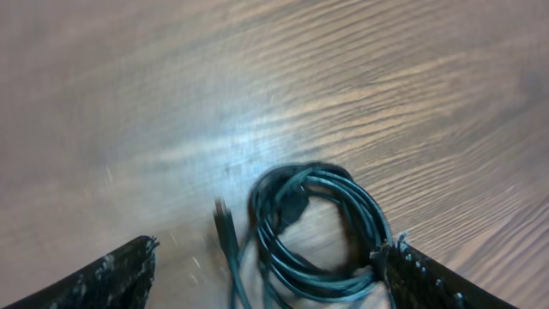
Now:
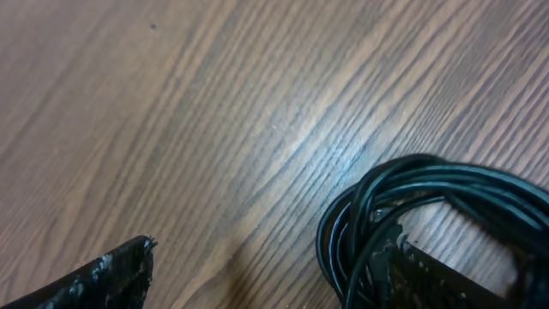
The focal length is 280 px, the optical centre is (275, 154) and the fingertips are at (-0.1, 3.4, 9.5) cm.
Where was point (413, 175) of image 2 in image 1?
[332, 178]
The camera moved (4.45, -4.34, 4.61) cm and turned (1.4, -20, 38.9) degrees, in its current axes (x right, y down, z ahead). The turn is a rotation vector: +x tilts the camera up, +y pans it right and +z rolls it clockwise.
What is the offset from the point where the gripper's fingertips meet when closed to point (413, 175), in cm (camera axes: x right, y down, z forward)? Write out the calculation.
Match in image 1: (332, 178)
Lens distortion: small
Without the rotation = (332, 178) rotated by (-1.4, 20, -38.9) degrees = (444, 106)
Shift in y = 106 − 175 = -69 px
Pixels from centre = 106 − 154 = -48 px
Depth = (focal length × move down − pixels from centre × move ahead) / shift = (280 × (-4.34) − (-48) × 4.61) / (-69) = (-1215.2 − (-221.28)) / (-69) = -993.92 / (-69) = 14.4 cm
Right of the camera = (x − centre x) × depth / focal length = (413 − 275) × 14.4 / 280 = 7.1 cm
Down from the camera = (y − centre y) × depth / focal length = (175 − 154) × 14.4 / 280 = 1.1 cm
From the fingertips = (right, down, depth) − fingertips = (7.1, 1.1, 14.4) − (-0.1, 3.4, 9.5) = (7.2, -2.3, 4.9) cm
Would closing now pinch that exact spot? no
